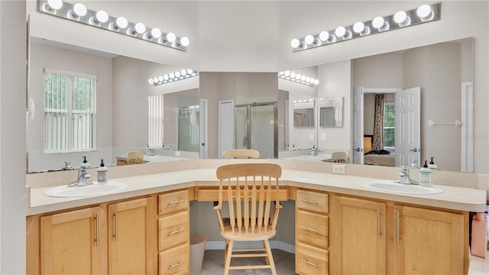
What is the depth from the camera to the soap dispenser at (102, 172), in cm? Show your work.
Edge pixels: (102, 158), (102, 183)
Physical size parallel to the image plane ~ 17.2 cm
Apparent size = 183 - 158 = 25 px
Focal length ~ 280 px
Depth = focal length * physical size / apparent size = 280 * 17.2 / 25 = 192.6 cm
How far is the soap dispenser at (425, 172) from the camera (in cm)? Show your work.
Edge pixels: (425, 160), (425, 186)
Physical size parallel to the image plane ~ 17.4 cm
Apparent size = 186 - 160 = 26 px
Depth = focal length * physical size / apparent size = 280 * 17.4 / 26 = 187.4 cm
